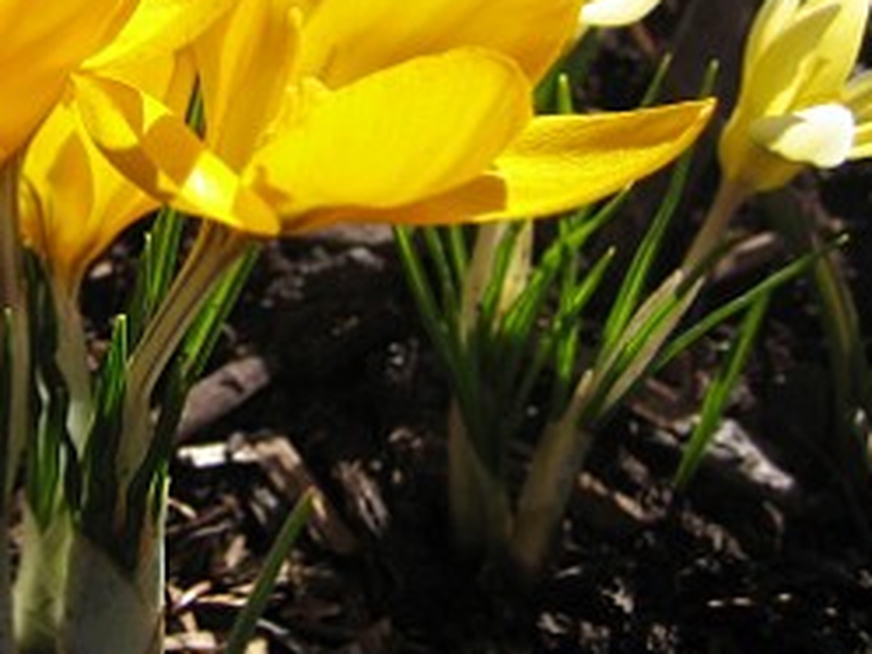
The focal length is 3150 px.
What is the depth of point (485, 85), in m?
0.242
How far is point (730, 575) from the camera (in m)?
0.357
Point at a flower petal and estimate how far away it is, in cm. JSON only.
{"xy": [390, 138], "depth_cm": 24.7}
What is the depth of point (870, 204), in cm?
40.7
